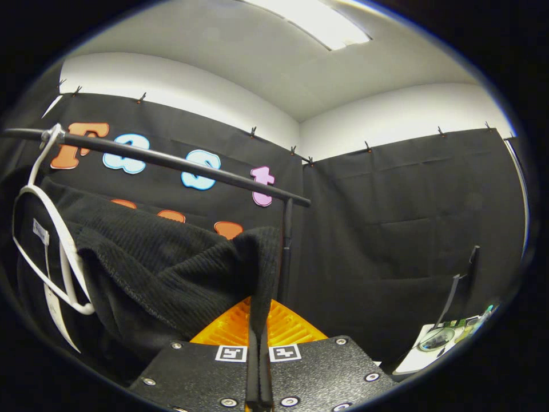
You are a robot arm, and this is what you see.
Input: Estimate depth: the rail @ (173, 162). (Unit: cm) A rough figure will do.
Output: 22 cm
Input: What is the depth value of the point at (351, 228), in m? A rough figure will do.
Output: 1.16 m
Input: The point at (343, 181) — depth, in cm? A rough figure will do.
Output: 135 cm
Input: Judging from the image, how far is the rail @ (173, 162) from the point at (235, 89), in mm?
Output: 2088 mm
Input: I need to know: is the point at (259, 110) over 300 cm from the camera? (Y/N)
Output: N
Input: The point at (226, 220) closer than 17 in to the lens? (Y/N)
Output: N
